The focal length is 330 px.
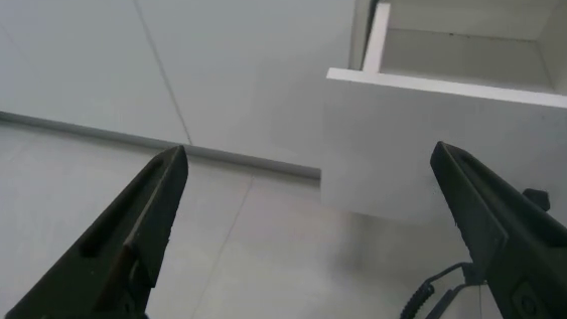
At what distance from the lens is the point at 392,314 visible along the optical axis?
0.672 m

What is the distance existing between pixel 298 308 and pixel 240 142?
0.399 metres

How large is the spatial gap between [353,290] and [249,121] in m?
0.437

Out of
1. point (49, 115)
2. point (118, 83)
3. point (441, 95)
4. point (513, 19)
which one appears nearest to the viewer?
point (441, 95)

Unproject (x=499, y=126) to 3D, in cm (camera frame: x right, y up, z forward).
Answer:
(19.6, 3.0, 29.7)

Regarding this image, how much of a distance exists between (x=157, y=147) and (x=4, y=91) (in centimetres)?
42.4

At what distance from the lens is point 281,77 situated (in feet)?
2.064

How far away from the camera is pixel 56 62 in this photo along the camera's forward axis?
765 millimetres

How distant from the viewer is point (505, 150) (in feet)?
1.025

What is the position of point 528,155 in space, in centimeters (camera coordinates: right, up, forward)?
(23.3, 0.4, 30.9)

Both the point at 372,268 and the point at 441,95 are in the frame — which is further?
the point at 372,268

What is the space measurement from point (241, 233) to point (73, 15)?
1.909 ft

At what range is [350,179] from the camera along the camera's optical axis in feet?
1.318

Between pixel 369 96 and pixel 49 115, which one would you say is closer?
pixel 369 96

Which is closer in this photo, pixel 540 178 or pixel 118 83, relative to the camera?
pixel 540 178

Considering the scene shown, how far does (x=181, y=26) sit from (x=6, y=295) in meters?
0.732

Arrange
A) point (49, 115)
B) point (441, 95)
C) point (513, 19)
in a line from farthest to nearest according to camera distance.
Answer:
1. point (49, 115)
2. point (513, 19)
3. point (441, 95)

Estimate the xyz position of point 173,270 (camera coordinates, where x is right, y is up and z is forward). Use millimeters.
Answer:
(-259, -260, 764)

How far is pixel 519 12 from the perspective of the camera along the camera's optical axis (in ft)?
2.003

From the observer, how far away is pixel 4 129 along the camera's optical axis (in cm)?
110.3

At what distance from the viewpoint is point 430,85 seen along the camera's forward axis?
29.7cm

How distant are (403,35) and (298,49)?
25.1cm

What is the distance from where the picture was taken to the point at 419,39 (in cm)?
66.3
